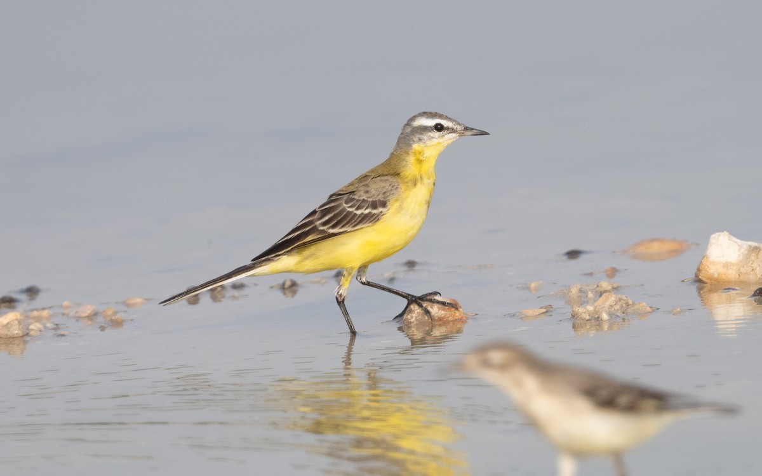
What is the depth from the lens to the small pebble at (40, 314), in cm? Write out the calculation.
Edge pixels: (29, 314), (51, 314)
Real span across the line of sight ≈ 21.7 cm
Span in the image = 51 − 29 = 22 px
Focal length ≈ 1120 px
Depth = focal length × real span ÷ span in the image = 1120 × 21.7 ÷ 22 = 1104.7 cm
